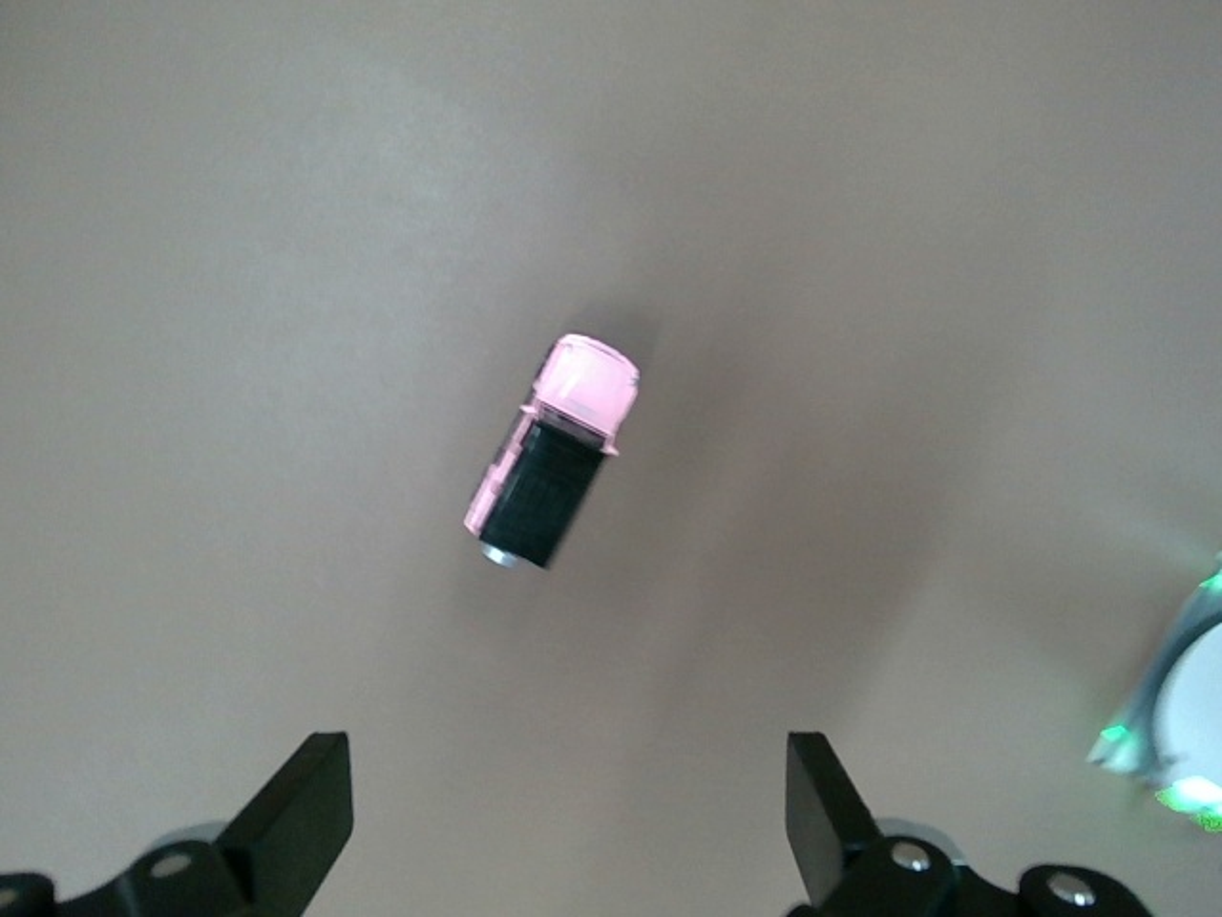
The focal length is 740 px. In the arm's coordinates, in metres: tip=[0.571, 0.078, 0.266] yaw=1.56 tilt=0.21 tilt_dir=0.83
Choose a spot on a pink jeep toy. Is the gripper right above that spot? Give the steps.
Pink jeep toy: at (537, 482)
Going straight down, the gripper lands at: (526, 488)
Error right in the picture ≈ 0.005 m
Error up in the picture ≈ 0.003 m
Picture right, in the arm's axes = (cos(yaw), sin(yaw)) = (cos(1.56), sin(1.56)) = (0.011, 1.000)
Picture up, in the arm's axes = (-sin(yaw), cos(yaw)) = (-1.000, 0.011)
Move = error right * picture right + error up * picture up = 0.005 * (0.011, 1.000) + 0.003 * (-1.000, 0.011) = (-0.003, 0.005) m
Target = tip + move = (0.571, 0.078) + (-0.003, 0.005) = (0.568, 0.083) m
Distance to move = sqrt((-0.003)^2 + 0.005^2) = 0.006 m
Lined up (within 0.02 m)? 0.006 < 0.02, so yes
